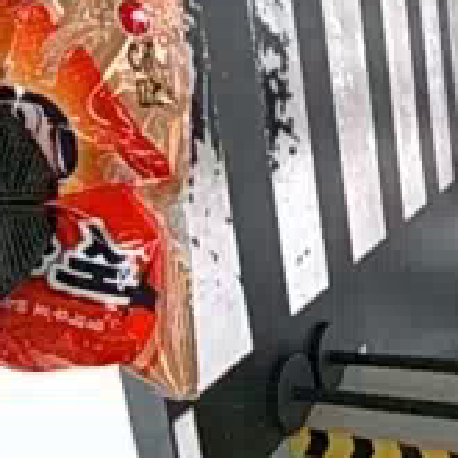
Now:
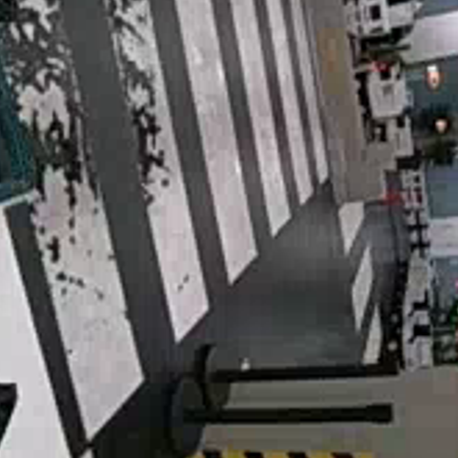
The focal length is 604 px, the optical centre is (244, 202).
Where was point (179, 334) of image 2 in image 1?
[294, 307]
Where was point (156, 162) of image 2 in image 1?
[284, 128]
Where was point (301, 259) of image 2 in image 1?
[434, 249]
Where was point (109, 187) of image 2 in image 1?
[233, 150]
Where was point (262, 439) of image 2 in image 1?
[373, 427]
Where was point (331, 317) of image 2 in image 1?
out of view
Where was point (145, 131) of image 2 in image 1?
[275, 96]
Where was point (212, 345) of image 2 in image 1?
[328, 324]
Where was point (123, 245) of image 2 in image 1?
[242, 210]
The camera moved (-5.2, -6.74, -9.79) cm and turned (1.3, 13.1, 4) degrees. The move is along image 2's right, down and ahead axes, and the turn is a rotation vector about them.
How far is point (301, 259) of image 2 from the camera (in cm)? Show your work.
Match in image 1: (434, 249)
Lens distortion: small
With the camera's turn undone = (434, 249) rotated by (-1.3, -13.1, -4) degrees = (293, 252)
Parallax in x = 293 - 301 = -8 px, too small to triangulate
Depth ~ 488.2 cm
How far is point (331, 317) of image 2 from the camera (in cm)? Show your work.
Match in image 1: out of view, so can't triangulate
Depth ~ 580.5 cm
